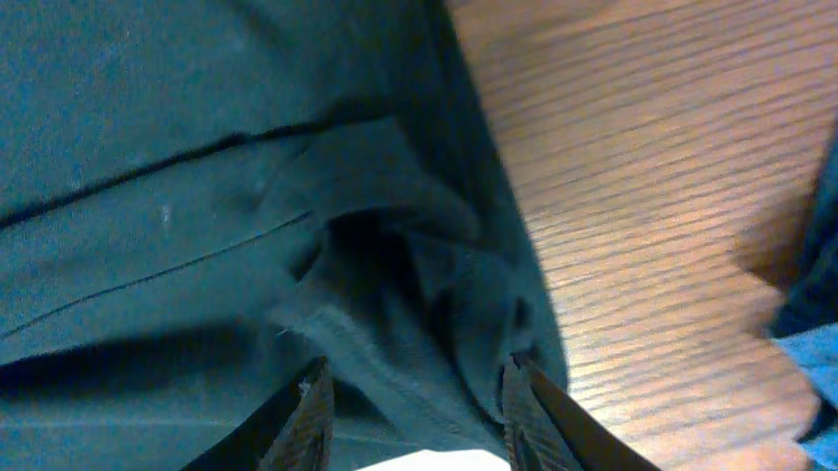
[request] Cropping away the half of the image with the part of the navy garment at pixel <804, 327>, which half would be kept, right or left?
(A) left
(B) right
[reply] A
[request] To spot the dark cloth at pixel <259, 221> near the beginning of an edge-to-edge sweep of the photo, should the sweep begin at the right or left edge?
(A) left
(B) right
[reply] A
